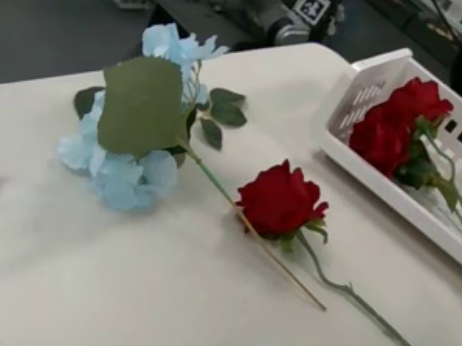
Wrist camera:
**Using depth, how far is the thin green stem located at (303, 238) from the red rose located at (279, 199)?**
7.9 cm.

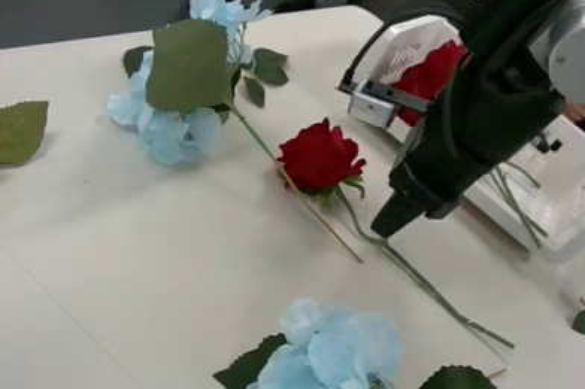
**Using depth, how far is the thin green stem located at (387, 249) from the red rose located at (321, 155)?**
12.3 cm.

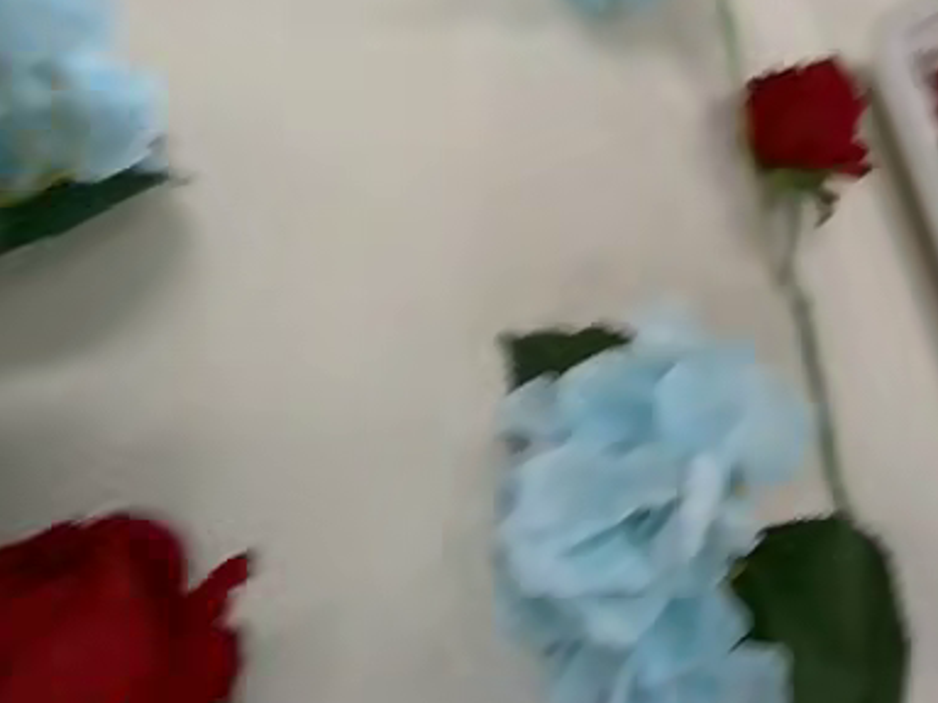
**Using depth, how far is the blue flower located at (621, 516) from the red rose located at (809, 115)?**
29.8 cm.

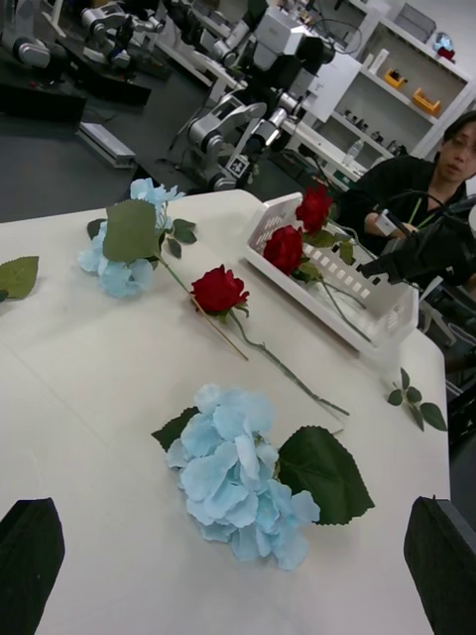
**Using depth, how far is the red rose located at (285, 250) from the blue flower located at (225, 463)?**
49.8 cm.

